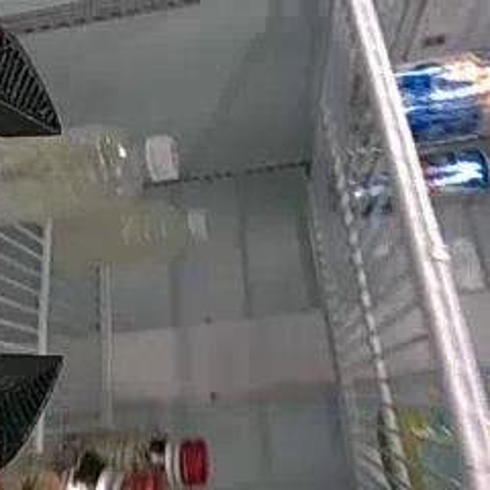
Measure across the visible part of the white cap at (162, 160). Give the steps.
Physical size ≈ 3.0 cm
Endpoints: (162, 135), (162, 180)
Size in pixels = 180 - 135 = 45 px
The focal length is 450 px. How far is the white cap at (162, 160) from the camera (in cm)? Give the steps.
Depth = focal length * physical size / size in pixels = 450 * 3.0 / 45 = 30.0 cm
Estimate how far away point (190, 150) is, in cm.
53.1
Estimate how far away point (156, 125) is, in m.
0.480
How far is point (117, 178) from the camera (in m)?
0.297
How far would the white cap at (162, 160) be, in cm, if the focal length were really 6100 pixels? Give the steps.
Depth = focal length * physical size / size in pixels = 6100 * 3.0 / 45 = 406.7 cm
